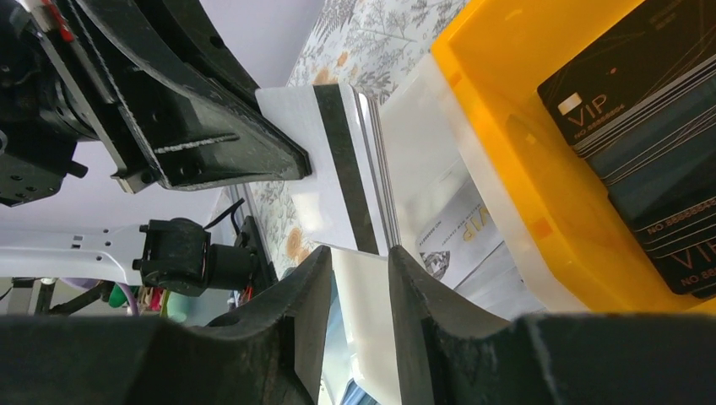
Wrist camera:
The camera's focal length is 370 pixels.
The Euclidean distance from the gripper fingertips to the floral-patterned table cover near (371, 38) is 33.6 cm.
